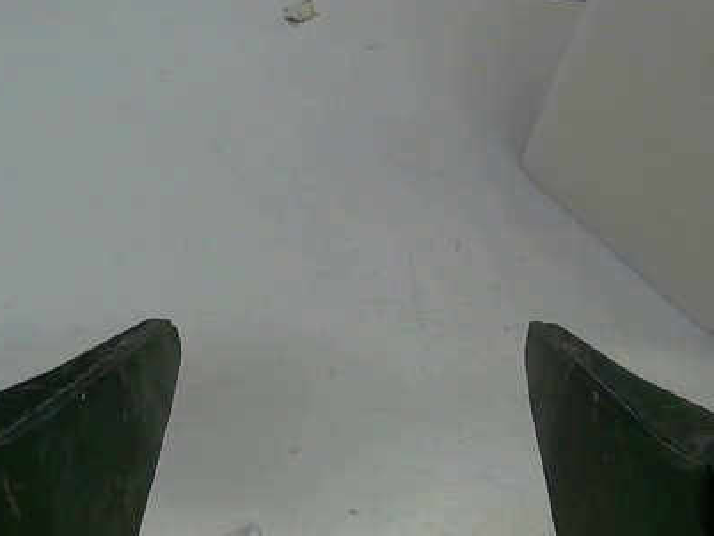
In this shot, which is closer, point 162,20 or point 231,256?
point 231,256

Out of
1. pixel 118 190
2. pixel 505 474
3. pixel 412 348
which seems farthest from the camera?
pixel 118 190

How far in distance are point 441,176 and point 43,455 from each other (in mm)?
422

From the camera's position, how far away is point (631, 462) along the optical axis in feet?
0.29

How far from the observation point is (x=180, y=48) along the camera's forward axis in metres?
0.54

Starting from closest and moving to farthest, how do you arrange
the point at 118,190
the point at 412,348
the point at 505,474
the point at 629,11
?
the point at 629,11 → the point at 505,474 → the point at 412,348 → the point at 118,190

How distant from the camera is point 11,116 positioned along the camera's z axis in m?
0.50

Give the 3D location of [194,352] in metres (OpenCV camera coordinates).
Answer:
(-0.097, 0.050, 0.420)

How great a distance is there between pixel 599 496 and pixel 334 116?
441 mm

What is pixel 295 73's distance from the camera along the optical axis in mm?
534

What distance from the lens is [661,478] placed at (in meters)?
0.08

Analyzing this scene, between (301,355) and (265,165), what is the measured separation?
145 millimetres

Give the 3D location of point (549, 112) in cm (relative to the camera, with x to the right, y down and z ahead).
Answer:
(12.3, -9.9, 43.8)

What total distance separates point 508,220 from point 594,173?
67 millimetres

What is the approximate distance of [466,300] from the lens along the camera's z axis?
44.5 centimetres

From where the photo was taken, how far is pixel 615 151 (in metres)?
0.41

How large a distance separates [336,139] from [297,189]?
0.170 feet

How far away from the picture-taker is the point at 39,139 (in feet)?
1.61

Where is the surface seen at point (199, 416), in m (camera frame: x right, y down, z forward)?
(-0.089, 0.084, 0.401)

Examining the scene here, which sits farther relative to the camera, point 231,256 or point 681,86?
point 231,256

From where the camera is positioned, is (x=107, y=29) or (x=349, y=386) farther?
(x=107, y=29)

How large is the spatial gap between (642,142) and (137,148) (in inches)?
13.08

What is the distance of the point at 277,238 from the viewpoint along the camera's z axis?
461 millimetres
